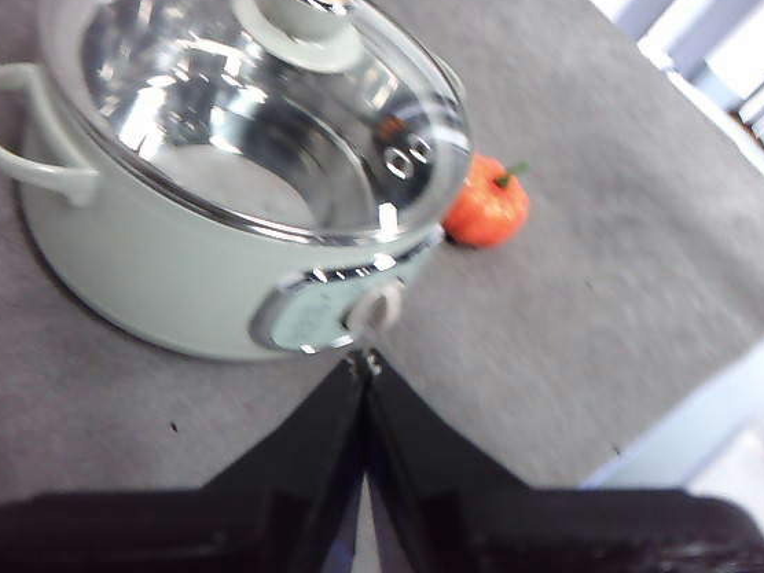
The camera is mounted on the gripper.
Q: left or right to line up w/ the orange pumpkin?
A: Looks like right.
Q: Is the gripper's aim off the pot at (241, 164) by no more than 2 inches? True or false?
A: false
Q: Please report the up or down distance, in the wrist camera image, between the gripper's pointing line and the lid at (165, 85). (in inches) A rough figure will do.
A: Approximately 1 inch up.
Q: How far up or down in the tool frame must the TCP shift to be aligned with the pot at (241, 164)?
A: Move the gripper 1.4 inches down.
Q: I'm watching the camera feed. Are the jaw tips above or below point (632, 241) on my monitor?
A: In the shot, the jaw tips are below point (632, 241).
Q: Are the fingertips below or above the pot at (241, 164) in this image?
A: The fingertips appear below the pot at (241, 164) in the image.
